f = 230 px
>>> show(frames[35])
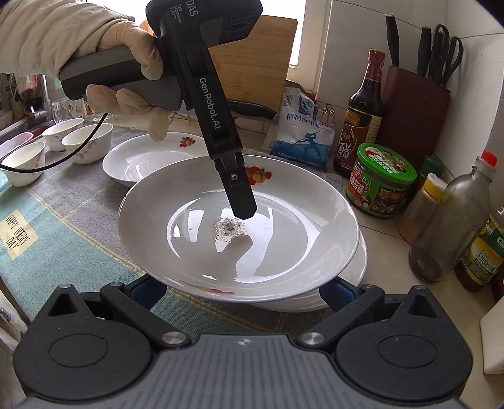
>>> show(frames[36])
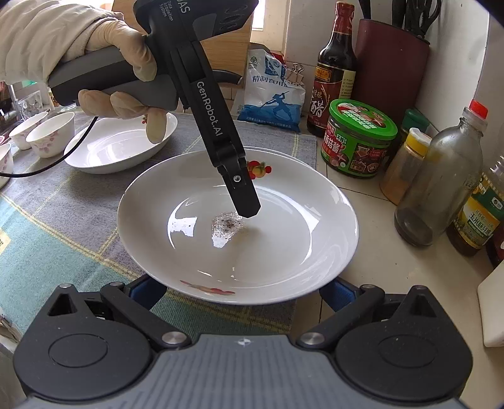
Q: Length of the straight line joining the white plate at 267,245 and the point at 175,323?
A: 9.1 centimeters
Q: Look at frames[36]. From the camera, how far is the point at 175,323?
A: 15.6 centimeters
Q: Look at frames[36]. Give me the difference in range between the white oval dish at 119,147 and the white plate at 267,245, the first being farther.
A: 15.1 centimeters
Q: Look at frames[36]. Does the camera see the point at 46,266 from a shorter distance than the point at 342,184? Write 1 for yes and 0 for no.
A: 1
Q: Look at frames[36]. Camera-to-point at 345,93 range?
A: 30.9 centimeters
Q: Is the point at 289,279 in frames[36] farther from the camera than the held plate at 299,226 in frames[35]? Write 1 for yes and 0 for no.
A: 0
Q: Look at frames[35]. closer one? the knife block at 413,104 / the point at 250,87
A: The knife block at 413,104
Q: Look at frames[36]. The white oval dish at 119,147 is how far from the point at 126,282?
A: 23.6 centimeters
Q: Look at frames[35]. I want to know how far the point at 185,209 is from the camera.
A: 18.0 centimeters
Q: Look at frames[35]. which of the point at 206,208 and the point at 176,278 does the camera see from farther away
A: The point at 206,208
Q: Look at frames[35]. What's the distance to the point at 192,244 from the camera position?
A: 16.1 centimeters
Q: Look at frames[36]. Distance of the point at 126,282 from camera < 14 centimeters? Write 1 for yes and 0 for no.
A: 0
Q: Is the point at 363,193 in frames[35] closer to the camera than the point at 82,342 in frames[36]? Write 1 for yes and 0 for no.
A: 0
